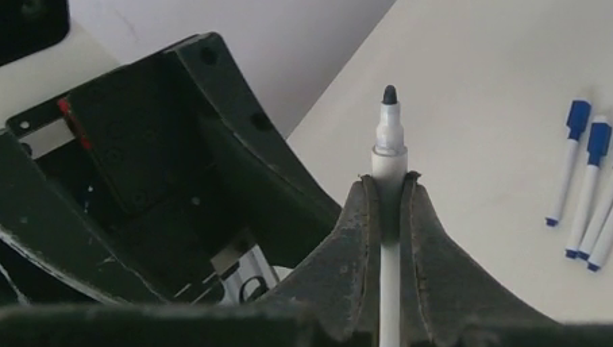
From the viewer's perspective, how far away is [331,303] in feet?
0.258

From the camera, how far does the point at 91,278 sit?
185mm

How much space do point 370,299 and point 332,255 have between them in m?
0.016

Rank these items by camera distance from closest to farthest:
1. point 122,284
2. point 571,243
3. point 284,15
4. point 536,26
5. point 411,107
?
point 122,284 < point 571,243 < point 536,26 < point 411,107 < point 284,15

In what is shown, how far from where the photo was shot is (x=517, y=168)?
474mm

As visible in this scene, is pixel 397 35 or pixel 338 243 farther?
pixel 397 35

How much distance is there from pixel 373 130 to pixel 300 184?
41.8 cm

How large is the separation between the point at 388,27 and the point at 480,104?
0.193 metres

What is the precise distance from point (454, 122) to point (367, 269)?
0.476m

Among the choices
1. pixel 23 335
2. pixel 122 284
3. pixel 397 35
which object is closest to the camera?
pixel 23 335

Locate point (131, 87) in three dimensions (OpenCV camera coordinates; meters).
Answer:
(-0.063, -0.032, 0.224)

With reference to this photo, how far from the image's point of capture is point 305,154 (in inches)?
27.41

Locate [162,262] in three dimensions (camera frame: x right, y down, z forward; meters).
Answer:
(-0.052, 0.032, 0.230)

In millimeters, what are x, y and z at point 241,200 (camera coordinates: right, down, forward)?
(-25, 11, 246)

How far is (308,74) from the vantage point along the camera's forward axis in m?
0.774

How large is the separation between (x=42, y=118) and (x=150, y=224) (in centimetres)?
5.2

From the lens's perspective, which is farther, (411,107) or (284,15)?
(284,15)

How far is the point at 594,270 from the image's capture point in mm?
393

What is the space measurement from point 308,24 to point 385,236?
65.9 centimetres

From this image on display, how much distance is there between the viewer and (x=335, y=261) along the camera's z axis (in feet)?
0.310

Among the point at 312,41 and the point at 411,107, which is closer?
the point at 411,107

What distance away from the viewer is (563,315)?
40.2cm

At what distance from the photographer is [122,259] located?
0.192 metres
